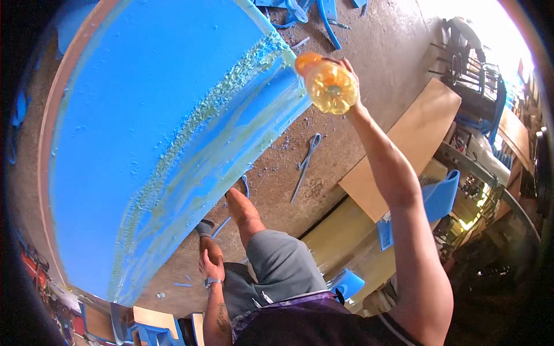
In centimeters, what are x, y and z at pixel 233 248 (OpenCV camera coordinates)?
(-36.0, 59.4, 125.8)

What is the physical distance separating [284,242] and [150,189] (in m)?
0.43

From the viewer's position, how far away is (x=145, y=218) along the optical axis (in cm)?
43.5

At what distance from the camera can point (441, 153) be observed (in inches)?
44.96

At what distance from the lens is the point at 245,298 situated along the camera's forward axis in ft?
1.38

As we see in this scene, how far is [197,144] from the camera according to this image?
41.6 cm

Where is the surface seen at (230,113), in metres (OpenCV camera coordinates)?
(-0.125, -0.148, 0.416)

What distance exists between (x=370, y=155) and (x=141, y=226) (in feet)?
2.29

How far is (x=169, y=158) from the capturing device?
1.293 ft

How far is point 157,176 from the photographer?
0.40 m

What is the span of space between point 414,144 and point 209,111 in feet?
5.25

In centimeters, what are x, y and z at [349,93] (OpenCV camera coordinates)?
(9.7, -10.9, 21.7)

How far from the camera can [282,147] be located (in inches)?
39.24

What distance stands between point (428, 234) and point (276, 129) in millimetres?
450

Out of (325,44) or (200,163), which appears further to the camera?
(325,44)

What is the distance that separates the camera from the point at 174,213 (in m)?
0.49

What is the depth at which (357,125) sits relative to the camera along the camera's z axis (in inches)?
13.01

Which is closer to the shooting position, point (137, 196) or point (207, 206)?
point (137, 196)

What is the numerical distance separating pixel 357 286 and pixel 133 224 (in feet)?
6.23

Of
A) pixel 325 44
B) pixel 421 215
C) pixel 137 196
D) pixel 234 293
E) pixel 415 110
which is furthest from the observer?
pixel 415 110

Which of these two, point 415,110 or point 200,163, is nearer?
point 200,163

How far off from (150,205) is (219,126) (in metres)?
0.32

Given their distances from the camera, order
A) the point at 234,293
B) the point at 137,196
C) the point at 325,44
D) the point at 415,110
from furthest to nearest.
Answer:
1. the point at 415,110
2. the point at 325,44
3. the point at 234,293
4. the point at 137,196
